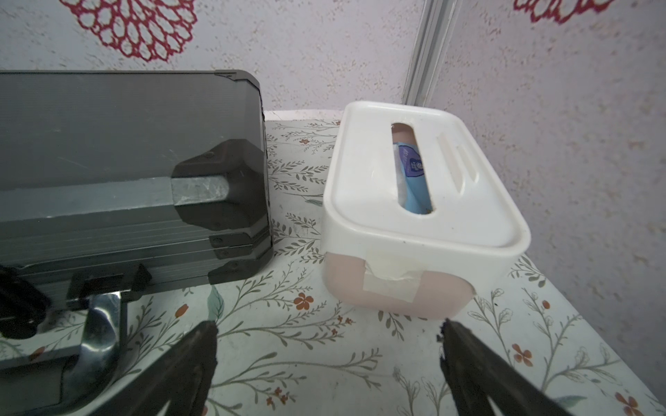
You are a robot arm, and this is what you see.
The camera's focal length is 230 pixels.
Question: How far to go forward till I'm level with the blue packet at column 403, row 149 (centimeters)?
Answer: 15.2 centimeters

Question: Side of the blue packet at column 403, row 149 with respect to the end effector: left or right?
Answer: right

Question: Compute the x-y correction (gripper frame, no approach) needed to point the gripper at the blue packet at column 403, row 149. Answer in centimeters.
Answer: right 6.6 centimeters, then up 3.3 centimeters

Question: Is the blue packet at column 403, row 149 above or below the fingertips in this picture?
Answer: above

